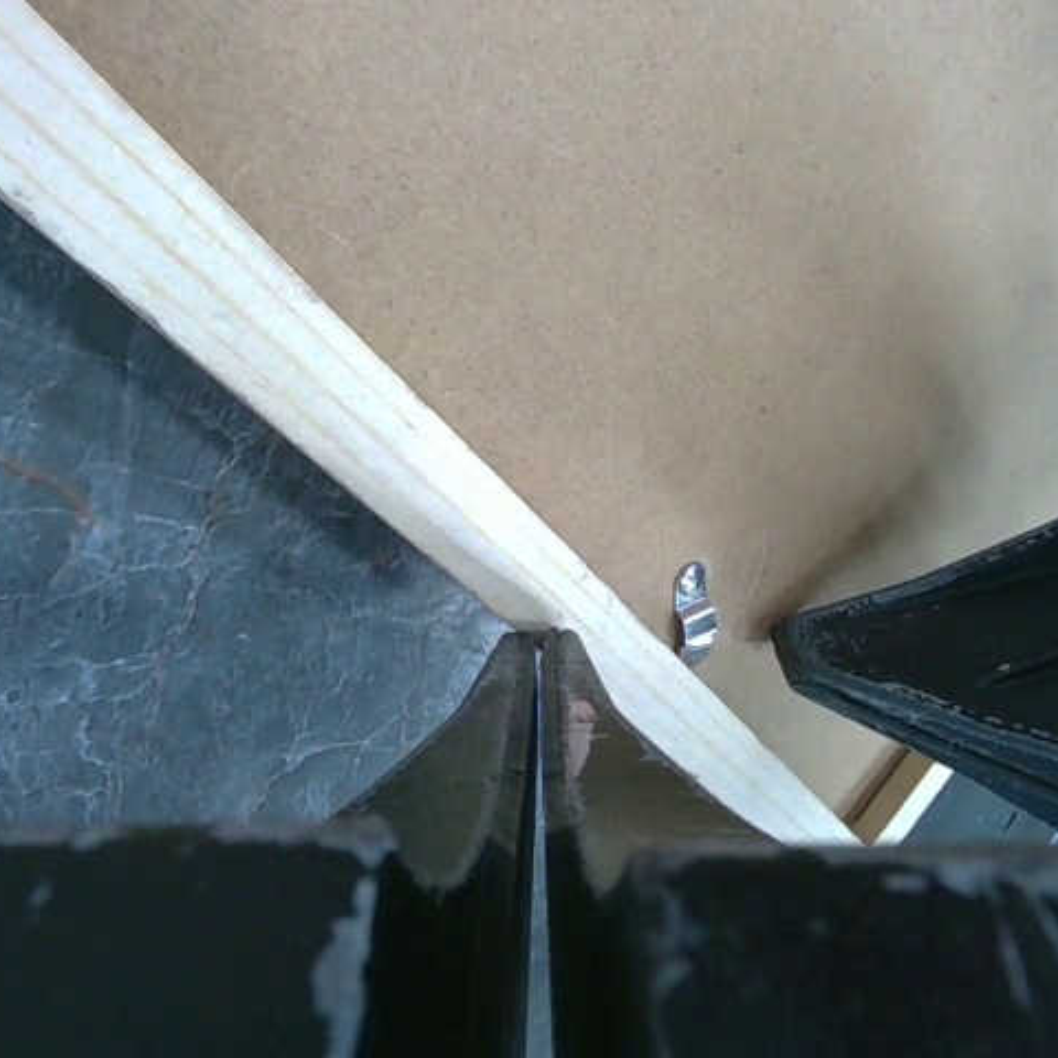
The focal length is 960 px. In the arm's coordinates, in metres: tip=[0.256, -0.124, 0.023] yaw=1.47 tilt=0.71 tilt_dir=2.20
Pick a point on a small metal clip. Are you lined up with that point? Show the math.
Small metal clip: pixel (693, 578)
Where the gripper would land, going straight down: (476, 601)
Error right in the image: about 0.043 m
Error up in the image: about -0.005 m (as if seen from straight overhead; perspective puts the point's pixel above the landing spot)
Image right, in the arm's axes = (cos(yaw), sin(yaw)) = (cos(1.47), sin(1.47)) = (0.101, 0.995)
Image up, in the arm's axes = (-sin(yaw), cos(yaw)) = (-0.995, 0.101)
Move = error right * image right + error up * image up = 0.043 * (0.101, 0.995) + (-0.005) * (-0.995, 0.101) = (0.009, 0.042) m
Goal = tip + move = (0.256, -0.124) + (0.009, 0.042) = (0.265, -0.082) m
Distance to move = sqrt(0.009^2 + 0.042^2) = 0.043 m
Lined up (within 0.02 m)? 0.043 >= 0.02, so no
